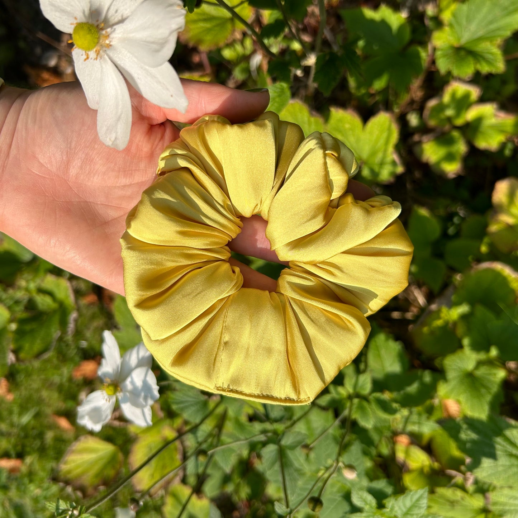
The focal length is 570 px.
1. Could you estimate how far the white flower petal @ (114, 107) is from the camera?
The white flower petal @ (114, 107) lies at roughly 245 mm from the camera.
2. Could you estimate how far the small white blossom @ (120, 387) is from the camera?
The small white blossom @ (120, 387) lies at roughly 336 mm from the camera.
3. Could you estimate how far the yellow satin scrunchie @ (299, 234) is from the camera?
The yellow satin scrunchie @ (299, 234) lies at roughly 263 mm from the camera.
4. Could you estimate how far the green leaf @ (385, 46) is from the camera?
The green leaf @ (385, 46) lies at roughly 351 mm from the camera.
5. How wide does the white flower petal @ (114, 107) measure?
The real-world width of the white flower petal @ (114, 107) is close to 14 mm.
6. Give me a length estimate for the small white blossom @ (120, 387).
Judging from the image, the small white blossom @ (120, 387) is about 58 mm long.
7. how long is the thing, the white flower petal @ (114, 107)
In real life, the white flower petal @ (114, 107) is about 40 mm long.
